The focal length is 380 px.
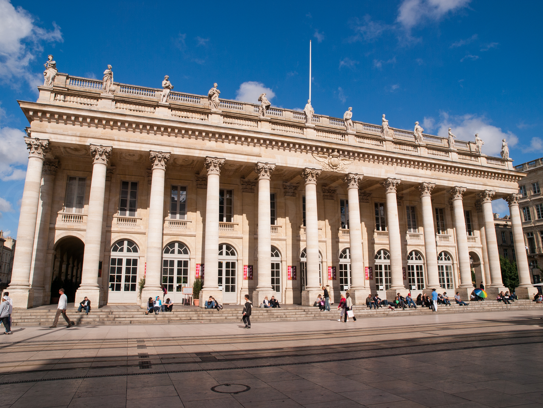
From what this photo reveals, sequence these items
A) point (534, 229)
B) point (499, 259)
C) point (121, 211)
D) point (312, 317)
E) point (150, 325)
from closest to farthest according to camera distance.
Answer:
point (150, 325)
point (312, 317)
point (121, 211)
point (499, 259)
point (534, 229)

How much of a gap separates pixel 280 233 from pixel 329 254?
4.49 m

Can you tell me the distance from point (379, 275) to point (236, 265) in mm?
12572

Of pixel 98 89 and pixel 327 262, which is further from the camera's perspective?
pixel 327 262

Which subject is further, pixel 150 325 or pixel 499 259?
pixel 499 259

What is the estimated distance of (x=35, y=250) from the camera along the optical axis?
2309 cm

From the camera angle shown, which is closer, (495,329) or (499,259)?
(495,329)

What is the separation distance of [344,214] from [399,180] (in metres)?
5.31

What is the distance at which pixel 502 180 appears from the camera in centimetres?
3419

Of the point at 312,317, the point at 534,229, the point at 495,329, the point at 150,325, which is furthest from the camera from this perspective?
the point at 534,229

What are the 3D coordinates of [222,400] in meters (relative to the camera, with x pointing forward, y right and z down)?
(5.57, -0.72, 2.89)

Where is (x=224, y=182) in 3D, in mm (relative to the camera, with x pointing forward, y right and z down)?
(28672, -3566, -1598)

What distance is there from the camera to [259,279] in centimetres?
2447

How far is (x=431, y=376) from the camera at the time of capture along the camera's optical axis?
7.02 metres

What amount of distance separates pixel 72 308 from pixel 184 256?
8538 mm

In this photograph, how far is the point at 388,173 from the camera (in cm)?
2948

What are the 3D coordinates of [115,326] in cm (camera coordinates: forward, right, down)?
(1697, -699, 548)

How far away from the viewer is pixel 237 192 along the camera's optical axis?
2895 centimetres

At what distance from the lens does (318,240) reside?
3033 centimetres

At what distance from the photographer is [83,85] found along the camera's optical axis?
24828 millimetres

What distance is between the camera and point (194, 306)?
24.2 m

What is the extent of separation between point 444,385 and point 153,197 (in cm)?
2003

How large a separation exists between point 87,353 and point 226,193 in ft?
65.4
